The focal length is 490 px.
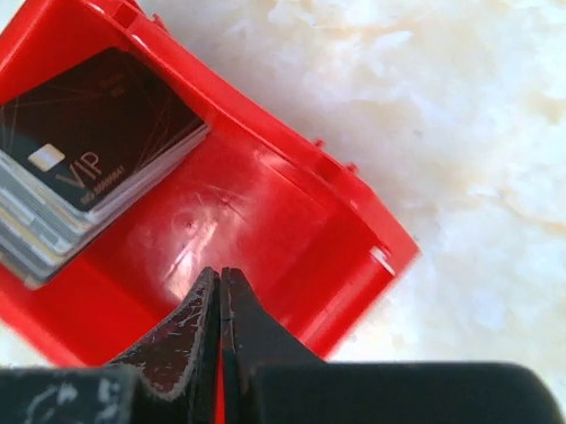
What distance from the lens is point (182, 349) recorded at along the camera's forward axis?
0.083 meters

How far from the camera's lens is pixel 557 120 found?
9.63 inches

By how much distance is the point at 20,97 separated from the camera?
0.585 feet

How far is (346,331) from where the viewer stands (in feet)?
0.689

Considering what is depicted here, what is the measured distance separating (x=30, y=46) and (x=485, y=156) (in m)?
0.207

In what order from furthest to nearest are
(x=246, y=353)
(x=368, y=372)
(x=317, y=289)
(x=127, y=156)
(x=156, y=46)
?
(x=317, y=289) → (x=127, y=156) → (x=156, y=46) → (x=246, y=353) → (x=368, y=372)

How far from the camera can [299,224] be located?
9.59 inches

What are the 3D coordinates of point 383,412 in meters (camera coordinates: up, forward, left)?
(-0.013, 0.033, -0.006)

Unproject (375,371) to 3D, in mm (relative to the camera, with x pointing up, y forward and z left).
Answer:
(-11, 35, -6)

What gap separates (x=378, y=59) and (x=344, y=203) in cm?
10.4

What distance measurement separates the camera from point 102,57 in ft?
0.686

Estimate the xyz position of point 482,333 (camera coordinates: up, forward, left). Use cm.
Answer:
(-5.9, 24.7, -9.6)

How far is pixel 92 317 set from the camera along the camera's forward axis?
0.204m

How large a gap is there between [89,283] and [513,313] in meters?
0.207

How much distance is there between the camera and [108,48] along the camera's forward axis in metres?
0.213

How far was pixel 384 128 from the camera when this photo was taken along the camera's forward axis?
243 millimetres

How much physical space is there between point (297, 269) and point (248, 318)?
0.143 meters

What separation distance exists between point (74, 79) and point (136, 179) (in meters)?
0.051

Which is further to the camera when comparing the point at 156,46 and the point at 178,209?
the point at 178,209

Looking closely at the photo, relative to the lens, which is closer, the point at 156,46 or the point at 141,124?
the point at 156,46

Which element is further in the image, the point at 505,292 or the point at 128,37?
the point at 505,292

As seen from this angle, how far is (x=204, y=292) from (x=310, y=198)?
133mm

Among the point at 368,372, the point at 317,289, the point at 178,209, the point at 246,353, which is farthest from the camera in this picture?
the point at 178,209
